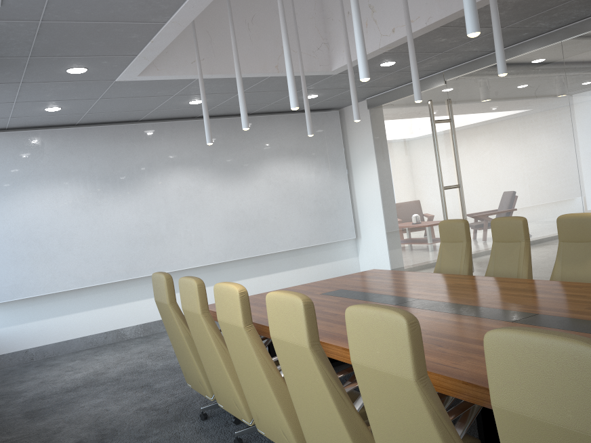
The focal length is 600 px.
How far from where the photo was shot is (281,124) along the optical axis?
1092 cm

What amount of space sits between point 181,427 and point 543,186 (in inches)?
214

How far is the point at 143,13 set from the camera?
184 inches

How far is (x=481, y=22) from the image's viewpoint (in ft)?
21.3

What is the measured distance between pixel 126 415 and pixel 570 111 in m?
6.17

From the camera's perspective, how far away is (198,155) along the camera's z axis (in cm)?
1013

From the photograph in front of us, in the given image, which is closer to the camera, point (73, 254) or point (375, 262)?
point (73, 254)

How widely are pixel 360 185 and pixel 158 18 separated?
7111mm

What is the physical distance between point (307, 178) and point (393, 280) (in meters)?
5.02

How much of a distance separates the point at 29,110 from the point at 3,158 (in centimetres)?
134

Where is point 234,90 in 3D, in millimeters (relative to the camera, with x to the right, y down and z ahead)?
(-848, -1834, 8345)

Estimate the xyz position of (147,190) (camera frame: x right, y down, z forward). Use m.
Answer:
(-2.41, -0.50, 9.69)

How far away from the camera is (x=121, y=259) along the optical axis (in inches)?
373

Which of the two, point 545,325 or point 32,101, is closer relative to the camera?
point 545,325

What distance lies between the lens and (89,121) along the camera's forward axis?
9168mm

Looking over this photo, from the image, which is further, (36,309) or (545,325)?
(36,309)

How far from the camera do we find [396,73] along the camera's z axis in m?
8.80

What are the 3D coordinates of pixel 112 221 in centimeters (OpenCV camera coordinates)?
(-288, 1, 941)

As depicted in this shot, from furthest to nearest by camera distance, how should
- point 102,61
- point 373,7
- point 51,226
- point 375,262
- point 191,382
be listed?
point 375,262 > point 51,226 > point 373,7 > point 102,61 > point 191,382

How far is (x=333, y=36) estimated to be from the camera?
7.76m

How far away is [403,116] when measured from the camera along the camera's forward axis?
10088 mm

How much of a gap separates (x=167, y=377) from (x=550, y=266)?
5.10 m

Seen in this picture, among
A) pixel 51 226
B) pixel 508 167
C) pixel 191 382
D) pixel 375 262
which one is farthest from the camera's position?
pixel 375 262
